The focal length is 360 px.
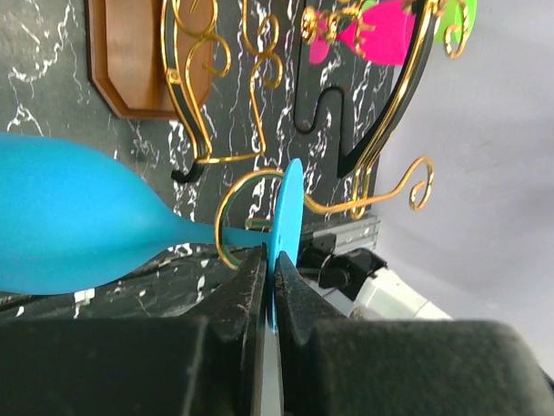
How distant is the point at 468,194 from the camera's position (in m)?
0.72

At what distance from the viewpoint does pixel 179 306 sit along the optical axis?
0.49 meters

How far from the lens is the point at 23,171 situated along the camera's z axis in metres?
0.14

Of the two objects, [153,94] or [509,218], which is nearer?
[153,94]

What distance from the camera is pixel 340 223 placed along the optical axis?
2.470 feet

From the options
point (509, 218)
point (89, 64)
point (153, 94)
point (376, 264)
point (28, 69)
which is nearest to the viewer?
point (28, 69)

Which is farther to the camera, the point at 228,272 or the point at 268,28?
the point at 228,272

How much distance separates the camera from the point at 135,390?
0.096 ft

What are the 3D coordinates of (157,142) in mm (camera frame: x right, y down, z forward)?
(-136, -75, 406)

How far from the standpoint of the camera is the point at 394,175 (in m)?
0.82

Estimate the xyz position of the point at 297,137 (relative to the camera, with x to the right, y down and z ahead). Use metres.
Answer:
(0.033, -0.114, 0.582)

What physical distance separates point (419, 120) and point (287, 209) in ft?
2.32

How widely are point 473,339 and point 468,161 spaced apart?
0.78 meters

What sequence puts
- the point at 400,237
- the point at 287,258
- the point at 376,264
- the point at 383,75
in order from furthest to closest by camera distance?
1. the point at 400,237
2. the point at 383,75
3. the point at 376,264
4. the point at 287,258

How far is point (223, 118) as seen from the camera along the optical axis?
0.47 metres

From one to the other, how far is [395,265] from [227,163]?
1.782 feet

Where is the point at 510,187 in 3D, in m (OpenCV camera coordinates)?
(0.440, -0.039, 0.666)

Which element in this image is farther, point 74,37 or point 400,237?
point 400,237

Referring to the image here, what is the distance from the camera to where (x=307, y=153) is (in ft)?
2.01

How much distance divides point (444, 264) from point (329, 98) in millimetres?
443

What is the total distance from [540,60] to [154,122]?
2.141ft

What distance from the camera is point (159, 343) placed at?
0.03 m

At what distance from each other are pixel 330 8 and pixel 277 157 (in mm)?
253
